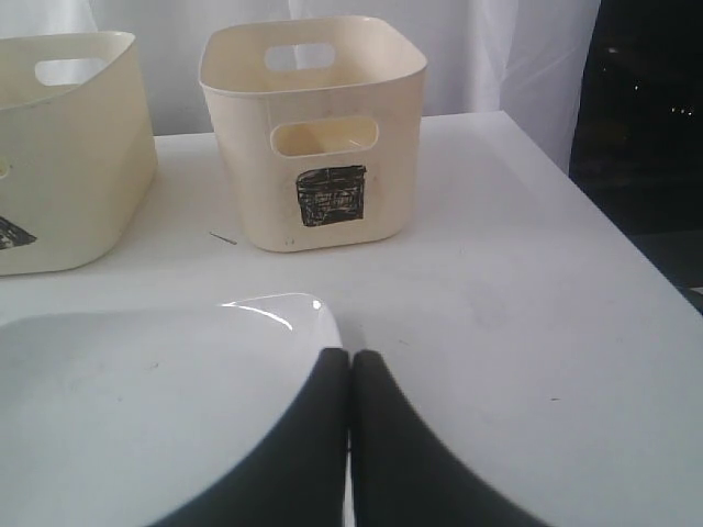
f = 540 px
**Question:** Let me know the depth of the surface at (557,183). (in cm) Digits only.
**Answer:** 53.6

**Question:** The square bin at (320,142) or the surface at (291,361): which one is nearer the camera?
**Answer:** surface at (291,361)

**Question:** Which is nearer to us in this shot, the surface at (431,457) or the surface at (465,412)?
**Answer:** surface at (431,457)

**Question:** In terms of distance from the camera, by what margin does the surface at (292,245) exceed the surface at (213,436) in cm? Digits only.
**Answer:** 14.0

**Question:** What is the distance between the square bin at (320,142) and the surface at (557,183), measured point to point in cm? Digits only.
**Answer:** 25.6

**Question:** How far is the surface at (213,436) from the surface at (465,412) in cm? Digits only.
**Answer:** 14.4

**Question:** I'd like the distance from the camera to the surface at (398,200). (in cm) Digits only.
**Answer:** 44.6

